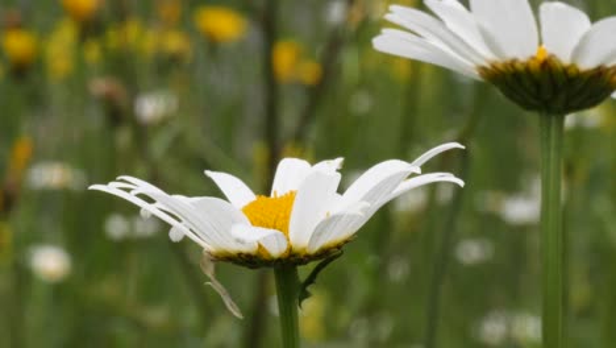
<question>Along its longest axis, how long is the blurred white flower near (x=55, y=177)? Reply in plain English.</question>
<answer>The physical length of the blurred white flower near (x=55, y=177) comes to roughly 0.05 meters.</answer>
